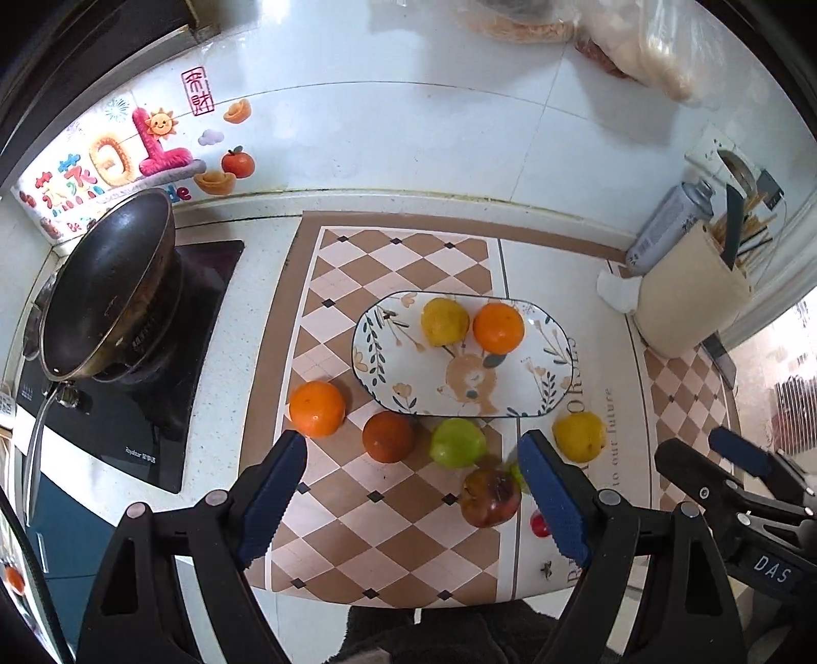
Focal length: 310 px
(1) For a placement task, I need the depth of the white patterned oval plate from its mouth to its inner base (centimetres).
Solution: 1.9
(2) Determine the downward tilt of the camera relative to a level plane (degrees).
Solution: 63
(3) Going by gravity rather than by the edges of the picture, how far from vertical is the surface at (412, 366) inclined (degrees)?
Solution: 90
